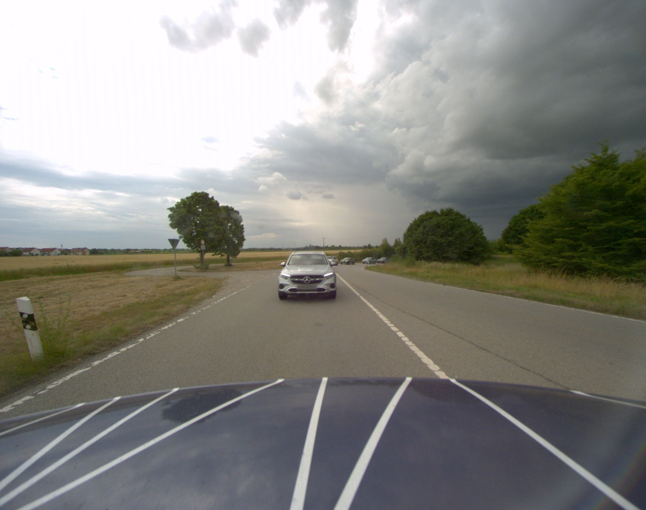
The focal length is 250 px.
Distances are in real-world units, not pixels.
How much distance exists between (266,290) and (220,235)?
63.7ft

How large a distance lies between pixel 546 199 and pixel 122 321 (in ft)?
61.9

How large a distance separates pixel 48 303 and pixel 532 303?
17723mm

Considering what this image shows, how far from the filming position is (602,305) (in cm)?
696

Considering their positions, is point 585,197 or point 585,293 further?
point 585,197

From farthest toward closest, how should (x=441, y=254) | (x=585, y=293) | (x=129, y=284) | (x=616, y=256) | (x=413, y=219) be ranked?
1. (x=413, y=219)
2. (x=441, y=254)
3. (x=129, y=284)
4. (x=616, y=256)
5. (x=585, y=293)

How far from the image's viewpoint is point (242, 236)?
32.4 metres

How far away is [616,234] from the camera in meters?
11.5

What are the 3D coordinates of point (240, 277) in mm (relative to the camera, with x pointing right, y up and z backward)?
(-6234, -1655, -18694)

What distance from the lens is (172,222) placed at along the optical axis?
24574 mm

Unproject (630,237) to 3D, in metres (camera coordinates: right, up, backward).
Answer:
(14.64, 0.80, -11.65)

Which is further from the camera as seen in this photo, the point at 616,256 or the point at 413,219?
the point at 413,219

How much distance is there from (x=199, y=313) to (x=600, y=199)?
65.2 ft

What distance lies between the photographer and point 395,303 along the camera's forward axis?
319 inches

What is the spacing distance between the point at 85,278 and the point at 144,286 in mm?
10193

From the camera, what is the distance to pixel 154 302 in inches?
339

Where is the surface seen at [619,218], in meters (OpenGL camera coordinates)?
(14.20, 1.76, -11.73)

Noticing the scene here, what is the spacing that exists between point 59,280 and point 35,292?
23.4 ft

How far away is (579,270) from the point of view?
1396cm

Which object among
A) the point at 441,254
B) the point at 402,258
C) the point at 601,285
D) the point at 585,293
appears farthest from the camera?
the point at 402,258

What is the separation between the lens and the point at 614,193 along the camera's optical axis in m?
11.2

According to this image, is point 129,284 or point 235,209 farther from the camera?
point 235,209

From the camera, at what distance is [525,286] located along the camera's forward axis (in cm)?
1065
